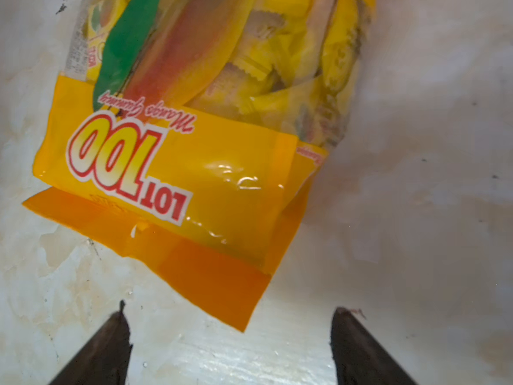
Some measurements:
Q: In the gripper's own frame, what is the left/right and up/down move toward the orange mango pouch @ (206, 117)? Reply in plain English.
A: The in-plane displacement from the gripper axis to the orange mango pouch @ (206, 117) amounts to 0.007 m left and 0.051 m up.
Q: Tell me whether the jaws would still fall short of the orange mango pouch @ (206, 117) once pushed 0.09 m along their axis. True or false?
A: False.
